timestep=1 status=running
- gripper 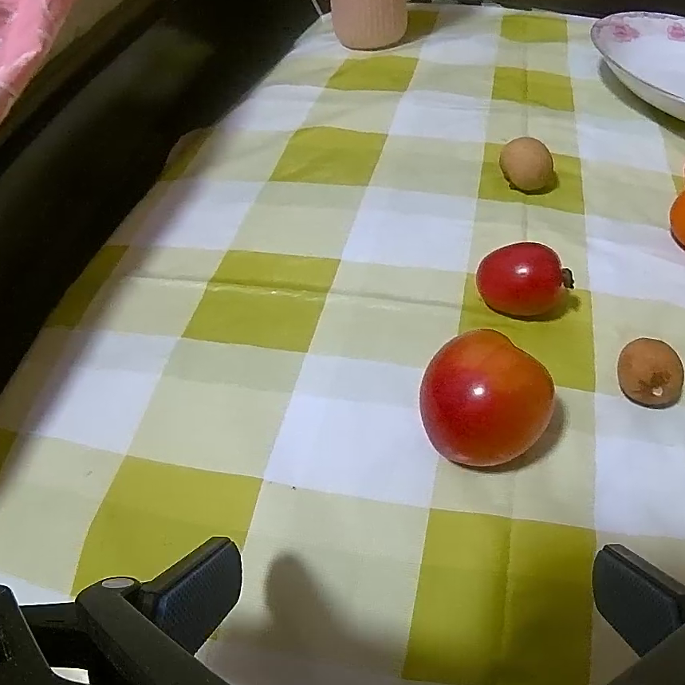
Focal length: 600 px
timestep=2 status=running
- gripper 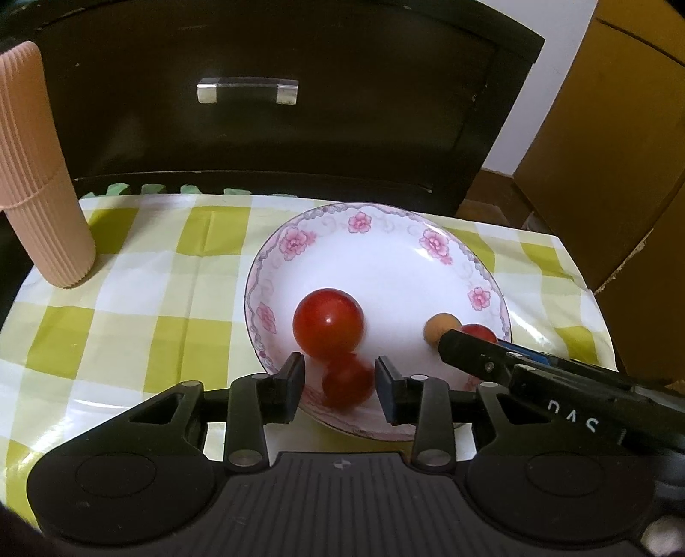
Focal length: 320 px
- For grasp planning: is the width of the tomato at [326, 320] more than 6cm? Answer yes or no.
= No
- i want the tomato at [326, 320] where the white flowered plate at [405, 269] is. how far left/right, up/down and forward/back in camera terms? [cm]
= right: 6.0, up: 3.3, forward: 7.9
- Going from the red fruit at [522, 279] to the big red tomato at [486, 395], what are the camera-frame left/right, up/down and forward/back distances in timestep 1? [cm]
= left: 2.0, down: 4.7, back: 4.7
